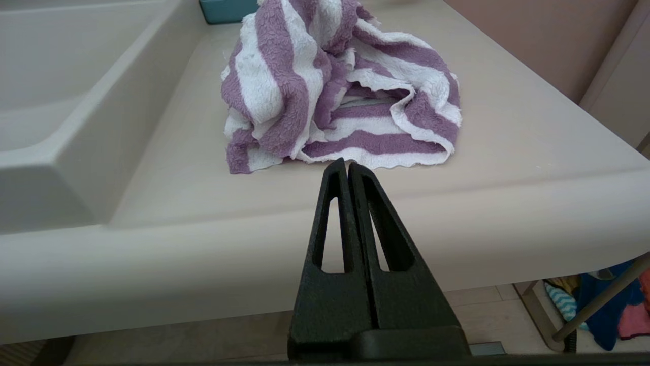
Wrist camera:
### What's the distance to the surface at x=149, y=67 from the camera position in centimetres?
30.1

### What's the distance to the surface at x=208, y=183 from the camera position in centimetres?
24.3

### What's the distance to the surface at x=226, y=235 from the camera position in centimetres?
20.6

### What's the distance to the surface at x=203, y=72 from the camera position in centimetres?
37.7

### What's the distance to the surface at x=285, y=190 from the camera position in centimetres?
23.1

